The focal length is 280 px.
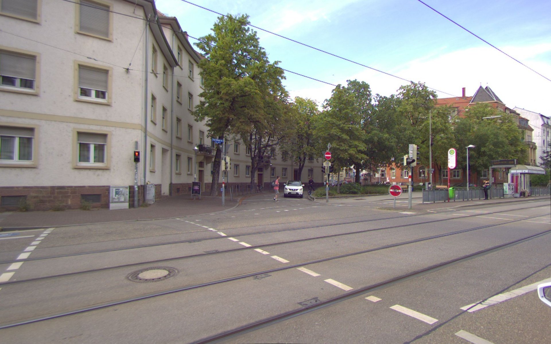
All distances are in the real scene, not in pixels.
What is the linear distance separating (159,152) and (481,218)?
62.3 feet

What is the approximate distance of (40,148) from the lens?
12.3m

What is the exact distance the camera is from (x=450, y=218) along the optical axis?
36.7 ft

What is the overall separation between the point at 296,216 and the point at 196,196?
41.0ft

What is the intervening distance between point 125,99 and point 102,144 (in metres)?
2.40

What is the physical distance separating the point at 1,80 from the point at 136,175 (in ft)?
25.3

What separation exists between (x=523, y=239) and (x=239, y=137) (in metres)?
30.1

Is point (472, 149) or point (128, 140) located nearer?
point (128, 140)

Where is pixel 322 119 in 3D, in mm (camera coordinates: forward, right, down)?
(30285, 4800, -5574)

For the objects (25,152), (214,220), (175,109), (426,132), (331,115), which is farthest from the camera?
(426,132)

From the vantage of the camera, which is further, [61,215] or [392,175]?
[392,175]

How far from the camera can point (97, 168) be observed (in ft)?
44.2

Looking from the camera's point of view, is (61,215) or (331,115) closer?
(61,215)

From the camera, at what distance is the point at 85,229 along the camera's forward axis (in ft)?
28.5

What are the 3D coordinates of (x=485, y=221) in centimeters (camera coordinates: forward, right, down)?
(1023, 751, 166)

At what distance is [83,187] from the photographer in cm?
1314

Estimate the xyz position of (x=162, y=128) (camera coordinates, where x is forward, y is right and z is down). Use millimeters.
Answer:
(20626, -8408, -3200)

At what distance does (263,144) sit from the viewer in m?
37.5

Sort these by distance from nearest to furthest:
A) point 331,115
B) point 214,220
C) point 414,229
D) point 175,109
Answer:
1. point 414,229
2. point 214,220
3. point 175,109
4. point 331,115

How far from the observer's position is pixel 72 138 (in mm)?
12929

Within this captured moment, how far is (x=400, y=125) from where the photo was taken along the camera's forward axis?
37804mm

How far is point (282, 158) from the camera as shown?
42861 millimetres

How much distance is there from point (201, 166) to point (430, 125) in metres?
31.0
